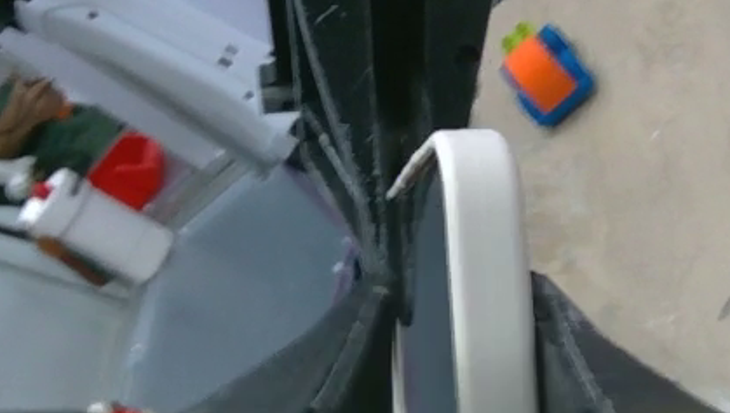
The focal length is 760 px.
Depth check: which is nearer the camera, the spot at pixel (378, 88) or the spot at pixel (582, 60)?
spot at pixel (378, 88)

For the log: distance between the spot at pixel (683, 196) and the spot at pixel (556, 370) (inches)? Digits only.
15.1

Tell me the distance from the viewpoint to the spot at pixel (152, 54). I need it in inches. Digits only.
20.3

Find out if the spot at pixel (194, 368) is farther than 20 in from the camera
yes

I need to know which is nearer the camera, the spot at pixel (683, 196) or the spot at pixel (398, 49).
spot at pixel (398, 49)

